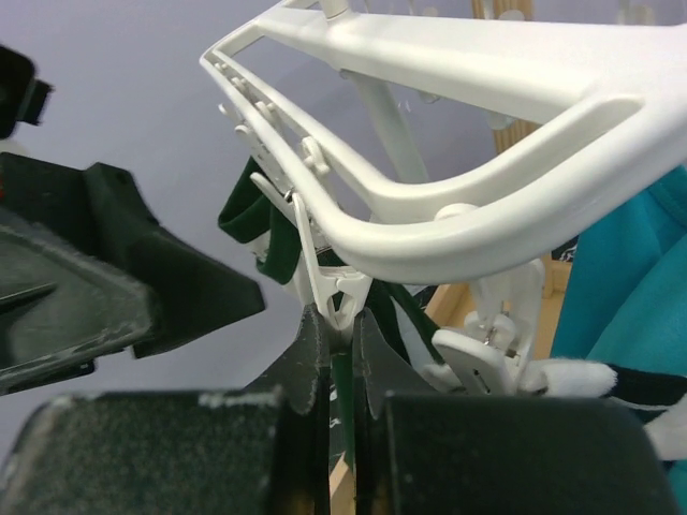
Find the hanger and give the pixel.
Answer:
(483, 60)

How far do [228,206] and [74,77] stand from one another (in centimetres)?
27.9

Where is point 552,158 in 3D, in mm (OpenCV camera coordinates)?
(42, -21, 85)

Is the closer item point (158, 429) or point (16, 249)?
point (158, 429)

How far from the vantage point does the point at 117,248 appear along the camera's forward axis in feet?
0.64

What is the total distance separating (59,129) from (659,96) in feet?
1.74

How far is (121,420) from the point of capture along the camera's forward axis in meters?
0.03

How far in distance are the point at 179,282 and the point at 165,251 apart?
0.052 ft

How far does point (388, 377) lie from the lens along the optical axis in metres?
0.09

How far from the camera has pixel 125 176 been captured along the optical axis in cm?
22.6

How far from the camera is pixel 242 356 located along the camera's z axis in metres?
0.67

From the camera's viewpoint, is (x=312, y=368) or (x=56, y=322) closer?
(x=312, y=368)

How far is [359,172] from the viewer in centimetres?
11.2

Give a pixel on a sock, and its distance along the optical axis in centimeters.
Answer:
(602, 384), 11.8 centimeters

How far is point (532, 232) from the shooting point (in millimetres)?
80

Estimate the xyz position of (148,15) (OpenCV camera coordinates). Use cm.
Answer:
(-21.0, -26.0, 43.7)

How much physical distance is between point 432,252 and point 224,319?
116mm

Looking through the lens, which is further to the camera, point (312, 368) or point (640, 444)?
point (312, 368)

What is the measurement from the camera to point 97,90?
17.49 inches
